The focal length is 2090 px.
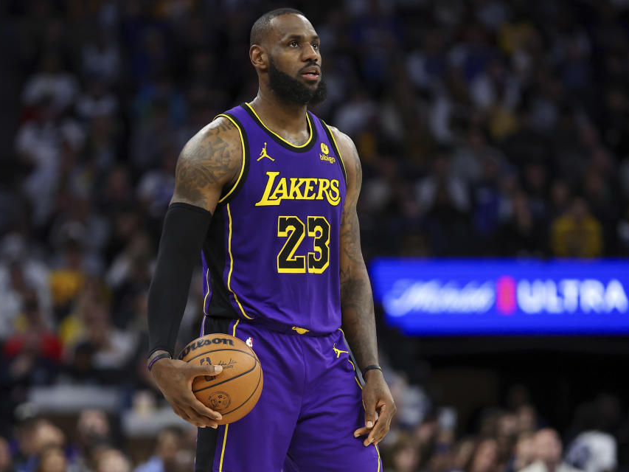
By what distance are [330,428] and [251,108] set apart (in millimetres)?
1233

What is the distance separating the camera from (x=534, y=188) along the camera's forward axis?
25.2 m

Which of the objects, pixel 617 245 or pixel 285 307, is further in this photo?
pixel 617 245

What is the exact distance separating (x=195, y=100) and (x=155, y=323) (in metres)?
18.3

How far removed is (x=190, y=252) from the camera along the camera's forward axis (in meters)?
7.03

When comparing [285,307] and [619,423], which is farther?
[619,423]

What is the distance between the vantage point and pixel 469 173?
25380mm

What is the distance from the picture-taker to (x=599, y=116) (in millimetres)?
28823

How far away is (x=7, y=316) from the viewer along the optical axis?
833 inches

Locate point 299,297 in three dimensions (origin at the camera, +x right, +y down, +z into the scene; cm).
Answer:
(-5, 22, 729)

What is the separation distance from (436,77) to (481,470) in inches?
460

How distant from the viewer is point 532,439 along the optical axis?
1625 centimetres

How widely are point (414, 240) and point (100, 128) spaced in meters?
4.19

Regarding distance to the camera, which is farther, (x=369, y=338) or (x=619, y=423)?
(x=619, y=423)

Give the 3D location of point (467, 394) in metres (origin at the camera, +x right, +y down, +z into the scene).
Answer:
(1.85, 1.93, 25.30)

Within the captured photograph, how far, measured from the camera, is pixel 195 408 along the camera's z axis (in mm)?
6714

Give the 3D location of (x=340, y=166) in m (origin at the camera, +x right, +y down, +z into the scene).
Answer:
(0.10, -0.26, 7.73)

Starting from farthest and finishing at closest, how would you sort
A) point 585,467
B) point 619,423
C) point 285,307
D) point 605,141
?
point 605,141, point 619,423, point 585,467, point 285,307

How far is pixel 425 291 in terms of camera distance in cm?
2236

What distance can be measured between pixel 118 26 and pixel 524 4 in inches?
259

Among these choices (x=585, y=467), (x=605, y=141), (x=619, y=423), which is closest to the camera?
(x=585, y=467)

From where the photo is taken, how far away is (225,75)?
85.8 ft

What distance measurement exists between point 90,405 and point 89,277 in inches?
117
